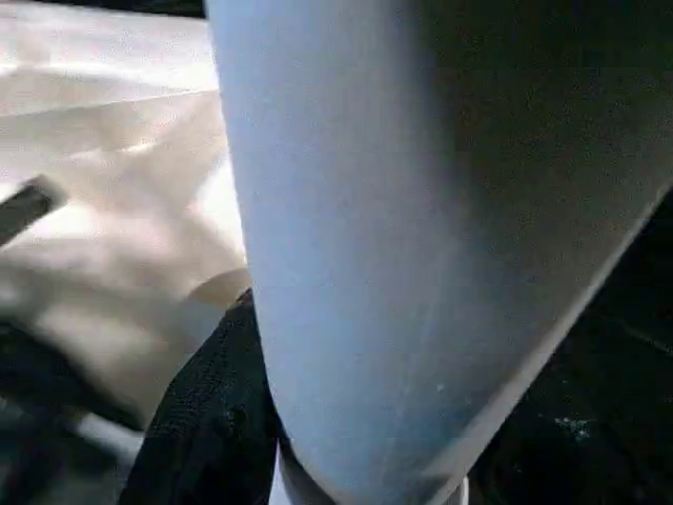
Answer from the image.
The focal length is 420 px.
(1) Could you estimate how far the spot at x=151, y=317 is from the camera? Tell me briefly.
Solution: 19 centimeters.
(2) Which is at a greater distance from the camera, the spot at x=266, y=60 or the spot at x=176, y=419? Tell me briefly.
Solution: Looks like the spot at x=176, y=419.
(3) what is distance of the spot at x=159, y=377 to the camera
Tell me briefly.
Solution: About 17 centimeters.
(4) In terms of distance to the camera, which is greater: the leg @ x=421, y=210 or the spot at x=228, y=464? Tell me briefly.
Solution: The spot at x=228, y=464 sits farther back.
